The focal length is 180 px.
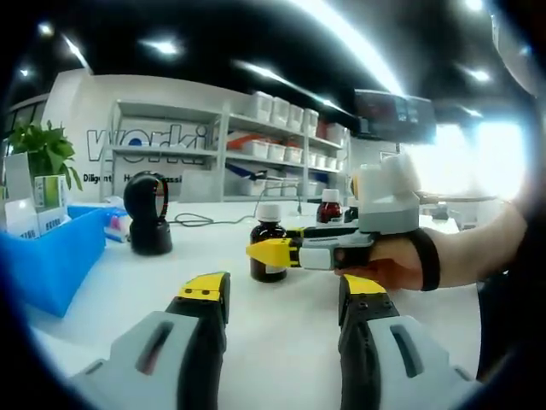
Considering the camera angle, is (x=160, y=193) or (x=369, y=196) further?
(x=160, y=193)

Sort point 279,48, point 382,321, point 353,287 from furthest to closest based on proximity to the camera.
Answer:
1. point 279,48
2. point 353,287
3. point 382,321

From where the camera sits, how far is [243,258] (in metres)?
0.312

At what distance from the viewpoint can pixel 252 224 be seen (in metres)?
0.586

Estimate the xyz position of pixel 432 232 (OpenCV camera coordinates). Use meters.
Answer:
(0.150, 0.028, 0.126)

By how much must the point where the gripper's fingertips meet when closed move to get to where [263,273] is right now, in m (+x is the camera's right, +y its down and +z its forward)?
(-0.017, 0.042, 0.102)

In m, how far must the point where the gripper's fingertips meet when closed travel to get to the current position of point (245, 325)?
0.075

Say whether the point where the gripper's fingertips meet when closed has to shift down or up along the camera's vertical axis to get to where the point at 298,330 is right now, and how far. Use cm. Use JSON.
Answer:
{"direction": "down", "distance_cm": 6.9}

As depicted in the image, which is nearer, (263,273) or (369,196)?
(369,196)

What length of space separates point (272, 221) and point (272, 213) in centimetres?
1.0

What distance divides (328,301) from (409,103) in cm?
150.6

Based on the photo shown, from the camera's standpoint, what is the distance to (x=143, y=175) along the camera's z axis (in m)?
0.253

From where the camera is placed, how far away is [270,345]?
12.0 cm

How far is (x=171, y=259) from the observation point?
268mm

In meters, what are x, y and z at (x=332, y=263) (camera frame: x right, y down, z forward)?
(0.049, 0.054, 0.153)

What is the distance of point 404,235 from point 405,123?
1364 mm

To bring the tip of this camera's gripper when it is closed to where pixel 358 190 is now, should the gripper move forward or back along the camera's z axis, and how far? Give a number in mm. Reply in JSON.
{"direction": "forward", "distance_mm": 34}

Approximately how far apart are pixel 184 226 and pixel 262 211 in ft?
1.230

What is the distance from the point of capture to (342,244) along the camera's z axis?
150 millimetres

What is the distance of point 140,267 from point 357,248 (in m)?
0.304

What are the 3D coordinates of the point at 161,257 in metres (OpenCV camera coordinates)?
(-0.209, 0.096, 0.266)

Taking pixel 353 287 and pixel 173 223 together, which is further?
pixel 173 223

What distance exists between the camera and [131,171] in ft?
4.905

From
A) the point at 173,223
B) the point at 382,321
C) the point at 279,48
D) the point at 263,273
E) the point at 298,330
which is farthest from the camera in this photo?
the point at 279,48

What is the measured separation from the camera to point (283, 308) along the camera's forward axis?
0.175 metres

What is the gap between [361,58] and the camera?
1.679 m

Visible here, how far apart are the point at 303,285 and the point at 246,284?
0.254 feet
